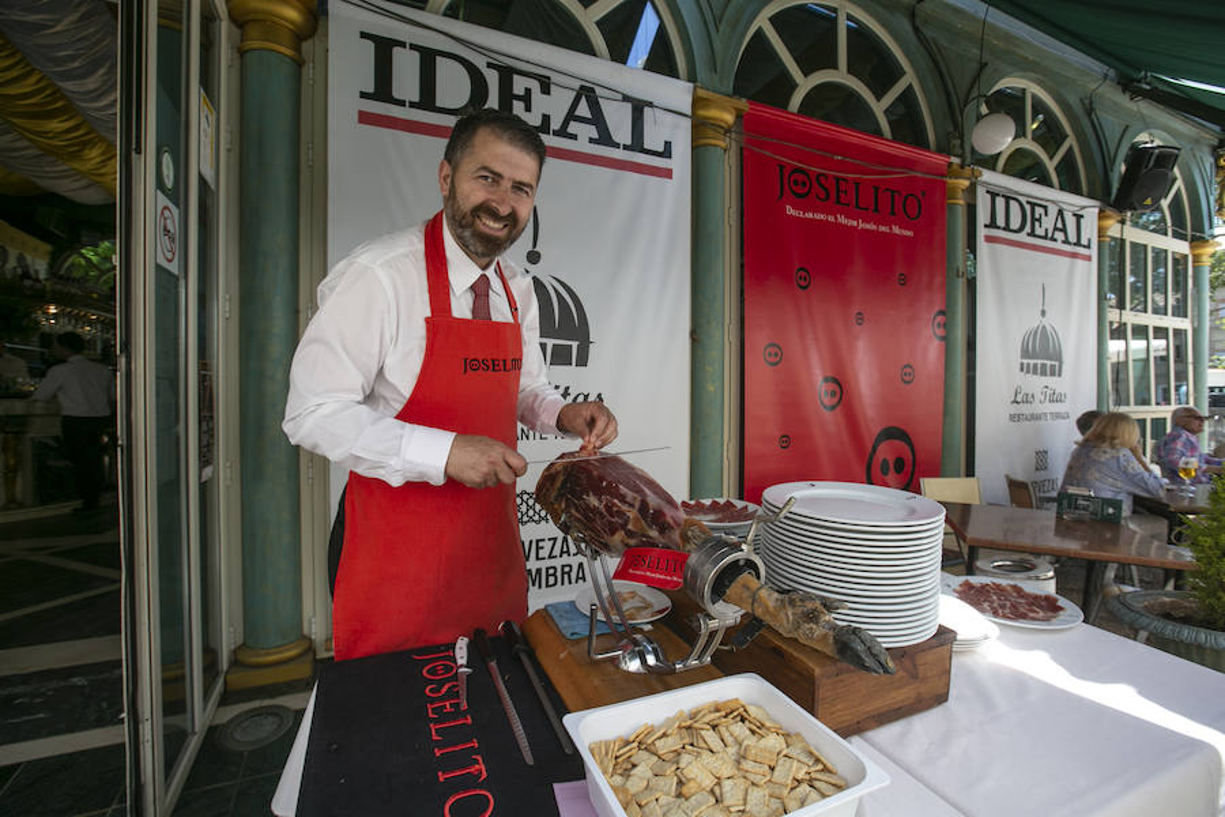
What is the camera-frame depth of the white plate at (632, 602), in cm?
134.3
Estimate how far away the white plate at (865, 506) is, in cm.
114.0
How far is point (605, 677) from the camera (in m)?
1.022
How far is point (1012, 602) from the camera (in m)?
1.386
